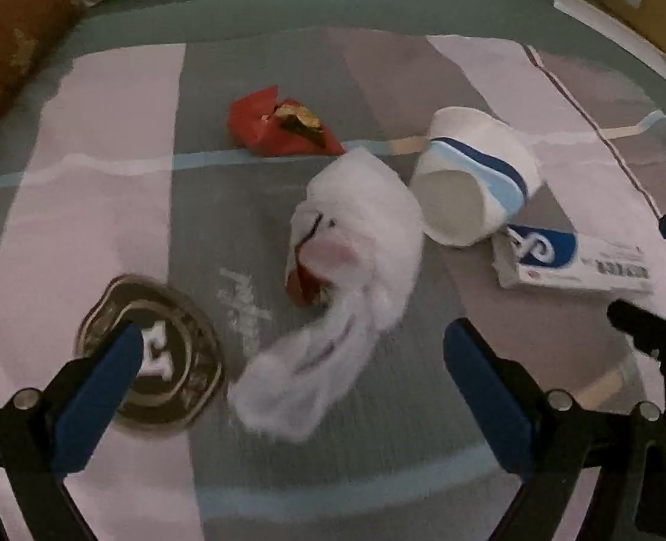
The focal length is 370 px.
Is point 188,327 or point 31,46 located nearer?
point 188,327

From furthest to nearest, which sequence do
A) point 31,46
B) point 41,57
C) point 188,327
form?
1. point 41,57
2. point 31,46
3. point 188,327

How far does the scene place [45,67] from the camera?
27.2 centimetres

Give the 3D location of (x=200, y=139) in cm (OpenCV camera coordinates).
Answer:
(-9.2, -9.0, 23.5)

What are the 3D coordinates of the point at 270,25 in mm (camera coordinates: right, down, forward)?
(-64, -270, 343)

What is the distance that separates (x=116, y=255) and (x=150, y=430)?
0.099 metres

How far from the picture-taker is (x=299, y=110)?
0.716ft

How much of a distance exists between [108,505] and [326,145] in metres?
0.240

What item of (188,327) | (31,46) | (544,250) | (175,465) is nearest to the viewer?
(175,465)

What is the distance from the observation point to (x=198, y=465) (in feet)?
0.457

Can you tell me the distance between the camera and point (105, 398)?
79 millimetres

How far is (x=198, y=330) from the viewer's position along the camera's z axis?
0.168m

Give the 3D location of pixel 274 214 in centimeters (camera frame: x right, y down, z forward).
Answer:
(-3.4, -3.3, 21.1)

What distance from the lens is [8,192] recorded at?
0.189 metres

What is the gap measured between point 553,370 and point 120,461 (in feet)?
0.741

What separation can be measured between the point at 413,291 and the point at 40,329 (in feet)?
0.669

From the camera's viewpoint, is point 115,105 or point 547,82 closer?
point 115,105

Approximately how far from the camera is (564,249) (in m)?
0.197

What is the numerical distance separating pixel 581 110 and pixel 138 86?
472 millimetres

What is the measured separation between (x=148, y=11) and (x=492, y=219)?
484mm

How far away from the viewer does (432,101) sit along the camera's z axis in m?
0.292

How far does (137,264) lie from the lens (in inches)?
7.14

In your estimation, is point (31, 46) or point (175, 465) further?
point (31, 46)
